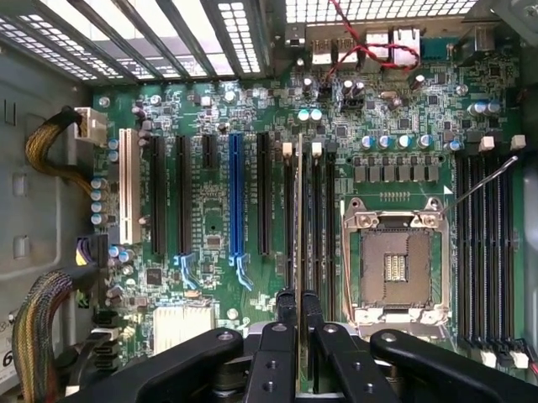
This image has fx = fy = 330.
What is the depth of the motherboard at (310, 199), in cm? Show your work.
Real size ≈ 31.5 cm
Edges: (93, 201), (519, 199)
Apparent size = √((519 − 93)² + (201 − 199)²) = 426 px
Depth = focal length × real size / apparent size = 330 × 31.5 / 426 = 24.4 cm
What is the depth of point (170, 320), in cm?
24.3
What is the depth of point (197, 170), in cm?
25.3
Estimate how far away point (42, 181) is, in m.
0.217
